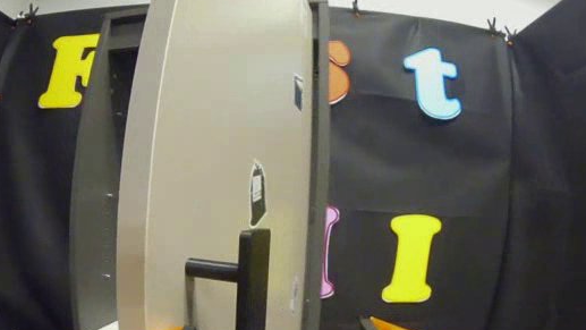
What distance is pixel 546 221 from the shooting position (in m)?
0.751

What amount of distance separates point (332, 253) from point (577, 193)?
64.4 centimetres

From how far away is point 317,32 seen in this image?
46.5 centimetres

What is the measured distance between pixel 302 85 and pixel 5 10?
1333mm

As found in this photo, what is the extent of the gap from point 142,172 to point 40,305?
105.4 cm

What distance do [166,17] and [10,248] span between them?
3.587ft

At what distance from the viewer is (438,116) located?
92.5 centimetres

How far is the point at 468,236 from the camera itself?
34.91 inches

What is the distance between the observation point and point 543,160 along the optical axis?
31.23 inches

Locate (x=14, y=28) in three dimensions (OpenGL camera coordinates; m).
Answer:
(-1.022, 0.578, -0.958)

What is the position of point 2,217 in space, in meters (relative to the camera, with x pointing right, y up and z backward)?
(-0.877, -0.184, -0.833)

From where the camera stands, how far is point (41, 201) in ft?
2.790

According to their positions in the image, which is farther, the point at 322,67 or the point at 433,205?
the point at 433,205

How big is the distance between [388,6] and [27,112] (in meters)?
1.212

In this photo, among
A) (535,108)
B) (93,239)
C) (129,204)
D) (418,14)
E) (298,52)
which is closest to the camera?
(129,204)

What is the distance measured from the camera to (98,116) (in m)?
0.514

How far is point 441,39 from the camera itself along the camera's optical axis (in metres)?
0.957

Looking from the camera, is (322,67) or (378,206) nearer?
(322,67)

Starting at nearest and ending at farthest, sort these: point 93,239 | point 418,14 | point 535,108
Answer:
point 93,239 → point 535,108 → point 418,14

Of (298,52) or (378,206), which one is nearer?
(298,52)

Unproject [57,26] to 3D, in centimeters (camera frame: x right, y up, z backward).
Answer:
(-79.9, 54.3, -96.6)

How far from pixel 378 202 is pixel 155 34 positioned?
831 millimetres

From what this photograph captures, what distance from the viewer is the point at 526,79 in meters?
0.869
